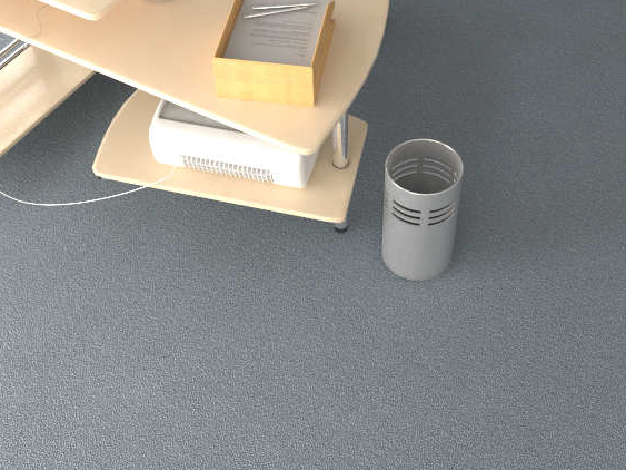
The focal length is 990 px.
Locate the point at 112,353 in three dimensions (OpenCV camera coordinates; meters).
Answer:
(-0.54, 0.32, 2.71)

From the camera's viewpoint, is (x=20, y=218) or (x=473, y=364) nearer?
(x=473, y=364)

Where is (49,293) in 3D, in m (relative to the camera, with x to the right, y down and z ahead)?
(-0.75, 0.17, 2.85)

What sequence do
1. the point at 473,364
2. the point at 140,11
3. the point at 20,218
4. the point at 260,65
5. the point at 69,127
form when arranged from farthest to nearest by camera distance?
1. the point at 69,127
2. the point at 20,218
3. the point at 473,364
4. the point at 140,11
5. the point at 260,65

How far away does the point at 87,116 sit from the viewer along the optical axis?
130 inches

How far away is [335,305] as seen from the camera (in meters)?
2.79

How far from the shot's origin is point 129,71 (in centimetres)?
234

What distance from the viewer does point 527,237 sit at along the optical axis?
2928 mm

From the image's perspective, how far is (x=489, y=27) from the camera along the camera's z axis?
356cm

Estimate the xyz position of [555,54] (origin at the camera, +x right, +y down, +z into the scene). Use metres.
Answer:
(0.86, -0.64, 3.46)

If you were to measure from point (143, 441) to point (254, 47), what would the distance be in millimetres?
1034

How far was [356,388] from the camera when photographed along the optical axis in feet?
8.58

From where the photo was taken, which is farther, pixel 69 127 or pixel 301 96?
pixel 69 127

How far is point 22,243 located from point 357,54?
123 centimetres

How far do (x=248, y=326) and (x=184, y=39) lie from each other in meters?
0.82

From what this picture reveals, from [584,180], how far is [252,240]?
3.46ft

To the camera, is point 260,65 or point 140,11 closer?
point 260,65

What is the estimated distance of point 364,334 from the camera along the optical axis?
8.93 feet

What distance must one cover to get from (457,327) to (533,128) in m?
0.85

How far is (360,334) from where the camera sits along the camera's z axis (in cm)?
272

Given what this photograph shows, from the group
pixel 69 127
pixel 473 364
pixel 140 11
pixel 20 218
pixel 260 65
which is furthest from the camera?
pixel 69 127

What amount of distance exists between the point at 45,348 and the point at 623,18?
2.34 m

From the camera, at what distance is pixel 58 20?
8.10 feet
